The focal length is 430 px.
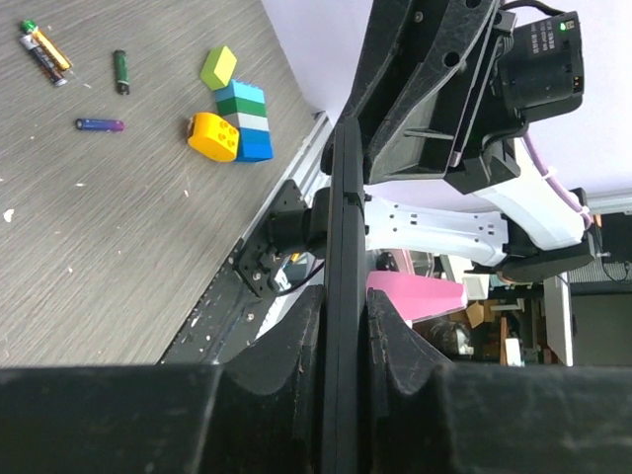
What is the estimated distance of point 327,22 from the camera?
696mm

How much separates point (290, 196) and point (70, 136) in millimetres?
336

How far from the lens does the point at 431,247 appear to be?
1.819ft

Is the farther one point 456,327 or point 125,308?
point 456,327

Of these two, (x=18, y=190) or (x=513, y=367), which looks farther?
(x=18, y=190)

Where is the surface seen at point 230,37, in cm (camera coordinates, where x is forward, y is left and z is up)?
(60.7, 11.9, 28.0)

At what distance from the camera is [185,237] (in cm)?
49.6

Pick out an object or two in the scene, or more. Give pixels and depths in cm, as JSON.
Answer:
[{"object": "bench", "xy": [79, 257], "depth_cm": 39.0}]

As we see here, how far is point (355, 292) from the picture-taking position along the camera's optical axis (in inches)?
4.59

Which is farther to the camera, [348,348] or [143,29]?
[143,29]

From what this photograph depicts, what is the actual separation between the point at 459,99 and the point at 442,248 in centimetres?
34.6

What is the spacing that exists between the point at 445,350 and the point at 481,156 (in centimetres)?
312.7

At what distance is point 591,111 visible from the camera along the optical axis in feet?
2.177

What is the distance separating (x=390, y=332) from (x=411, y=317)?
0.805m

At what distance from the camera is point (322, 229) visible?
1.794 ft

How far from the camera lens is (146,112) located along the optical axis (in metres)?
0.469

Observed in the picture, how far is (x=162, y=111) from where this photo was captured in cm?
48.8

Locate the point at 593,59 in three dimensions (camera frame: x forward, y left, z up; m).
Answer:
(0.611, -0.422, 0.270)
